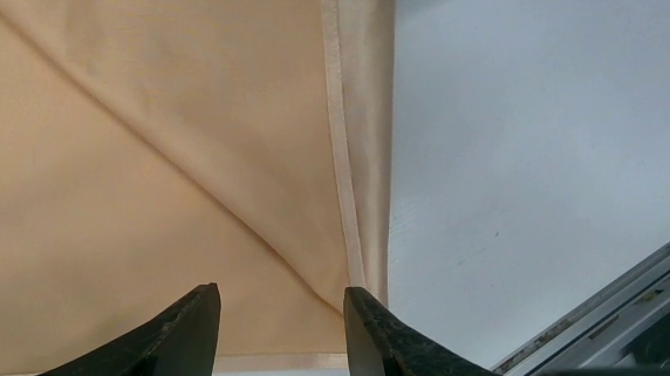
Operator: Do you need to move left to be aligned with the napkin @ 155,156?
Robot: yes
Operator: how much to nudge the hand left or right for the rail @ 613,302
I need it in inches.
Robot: right by 9.0 in
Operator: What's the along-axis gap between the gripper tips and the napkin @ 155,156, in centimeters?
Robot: roughly 9.2 cm
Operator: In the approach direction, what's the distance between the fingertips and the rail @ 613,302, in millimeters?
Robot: roughly 87 mm
